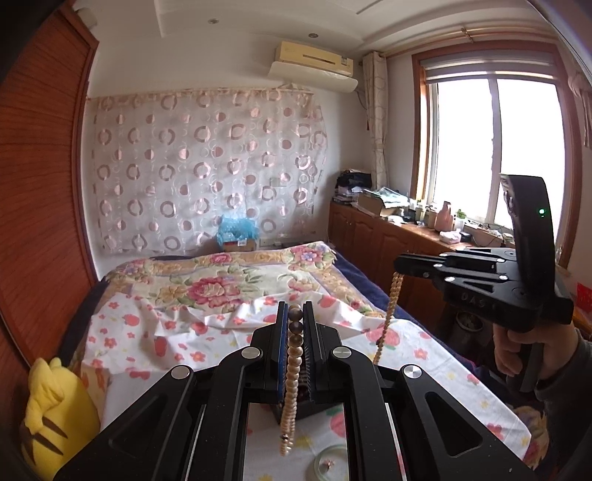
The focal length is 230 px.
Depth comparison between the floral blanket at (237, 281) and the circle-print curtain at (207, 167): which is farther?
circle-print curtain
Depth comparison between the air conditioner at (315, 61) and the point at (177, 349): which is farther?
air conditioner at (315, 61)
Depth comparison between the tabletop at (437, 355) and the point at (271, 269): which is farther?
point at (271, 269)
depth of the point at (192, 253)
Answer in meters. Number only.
2.007
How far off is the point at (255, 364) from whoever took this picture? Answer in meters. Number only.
0.074
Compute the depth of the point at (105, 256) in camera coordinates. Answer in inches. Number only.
64.0
